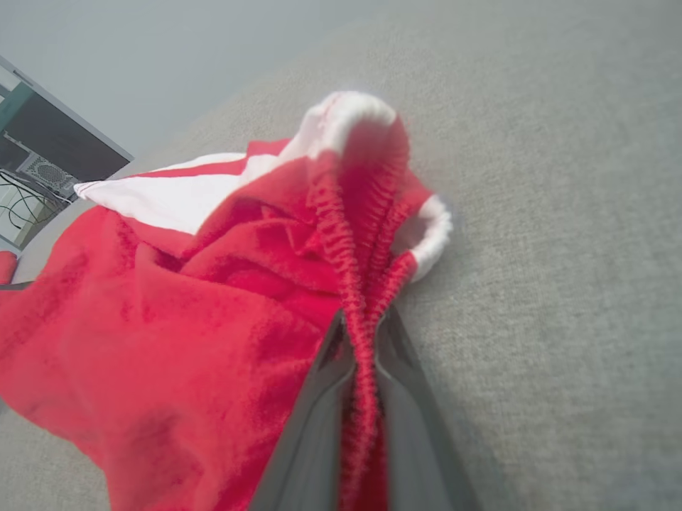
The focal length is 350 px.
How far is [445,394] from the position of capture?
86mm

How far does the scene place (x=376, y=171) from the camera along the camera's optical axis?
0.096 m

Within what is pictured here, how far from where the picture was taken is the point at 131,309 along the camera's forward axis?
0.464 feet

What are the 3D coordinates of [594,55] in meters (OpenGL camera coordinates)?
(0.088, 0.070, -0.119)

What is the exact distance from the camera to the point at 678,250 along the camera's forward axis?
7.5 cm

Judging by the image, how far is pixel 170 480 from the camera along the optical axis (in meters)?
0.103

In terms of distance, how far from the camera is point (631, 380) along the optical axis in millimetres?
67

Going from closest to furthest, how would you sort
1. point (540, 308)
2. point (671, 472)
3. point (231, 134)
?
point (671, 472) → point (540, 308) → point (231, 134)

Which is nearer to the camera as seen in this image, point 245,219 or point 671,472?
point 671,472

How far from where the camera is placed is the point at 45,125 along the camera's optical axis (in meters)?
1.180

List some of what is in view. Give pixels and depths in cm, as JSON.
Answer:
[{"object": "gathered elastic waistband", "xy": [363, 235], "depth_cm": 9.6}]

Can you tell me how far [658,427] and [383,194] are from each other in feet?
0.261

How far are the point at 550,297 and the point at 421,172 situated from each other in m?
0.067

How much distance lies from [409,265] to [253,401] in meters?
0.056

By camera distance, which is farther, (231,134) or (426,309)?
(231,134)

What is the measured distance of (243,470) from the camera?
8.7cm

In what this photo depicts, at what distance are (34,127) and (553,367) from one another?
1.529m

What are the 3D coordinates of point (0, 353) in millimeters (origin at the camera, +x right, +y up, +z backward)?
(-162, -47, -167)
